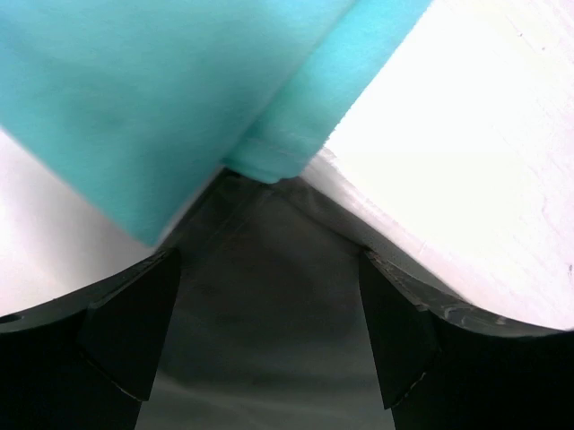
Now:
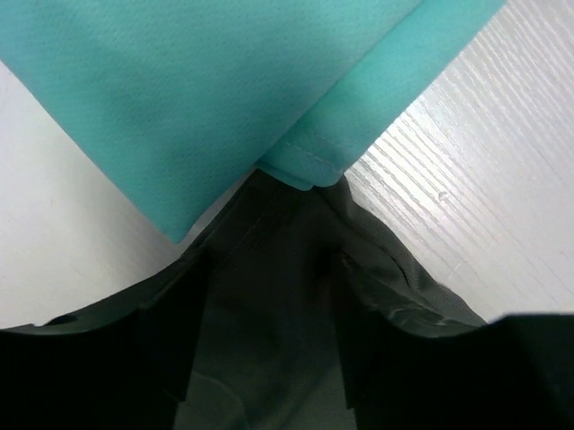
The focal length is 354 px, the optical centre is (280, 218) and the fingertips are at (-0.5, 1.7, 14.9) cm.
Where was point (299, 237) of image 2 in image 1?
[275, 229]
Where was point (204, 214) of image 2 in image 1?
[175, 215]
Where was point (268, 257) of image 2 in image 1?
[248, 253]
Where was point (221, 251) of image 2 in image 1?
[193, 250]
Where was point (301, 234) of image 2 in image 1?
[277, 226]
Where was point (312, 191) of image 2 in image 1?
[279, 183]
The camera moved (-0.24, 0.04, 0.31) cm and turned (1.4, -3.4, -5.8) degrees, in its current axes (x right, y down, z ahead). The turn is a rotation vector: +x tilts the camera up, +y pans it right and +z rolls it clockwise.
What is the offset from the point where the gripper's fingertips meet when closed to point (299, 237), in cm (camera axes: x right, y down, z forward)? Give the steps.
In image 1: (275, 229)
Lens distortion: small
With the camera's turn undone = (275, 229) rotated by (-1.4, 3.4, 5.8) degrees = (294, 238)
Parallax in x = 294 − 299 = -5 px, too small to triangulate
Depth by eye ≈ 14.4 cm
Right of the camera = (x − centre x) × depth / focal length = (299 − 280) × 14.4 / 354 = 0.8 cm
Down from the camera = (y − centre y) × depth / focal length = (237 − 218) × 14.4 / 354 = 0.8 cm
From the fingertips = (right, down, depth) − fingertips = (0.8, 0.8, 14.4) − (-0.5, 1.7, 14.9) = (1.3, -0.9, -0.5) cm
Would the fingertips close on that exact spot? yes
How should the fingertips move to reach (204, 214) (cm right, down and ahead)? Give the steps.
In image 1: (175, 215)
Lens distortion: small
With the camera's turn undone = (175, 215) rotated by (-1.4, 3.4, 5.8) degrees = (198, 214)
Parallax in x = 198 − 204 = -6 px, too small to triangulate
Depth by eye ≈ 14.7 cm
Right of the camera = (x − centre x) × depth / focal length = (204 − 280) × 14.7 / 354 = -3.2 cm
Down from the camera = (y − centre y) × depth / focal length = (214 − 218) × 14.7 / 354 = -0.2 cm
From the fingertips = (right, down, depth) − fingertips = (-3.2, -0.2, 14.7) − (-0.5, 1.7, 14.9) = (-2.7, -1.9, -0.2) cm
Would the fingertips close on that exact spot? maybe
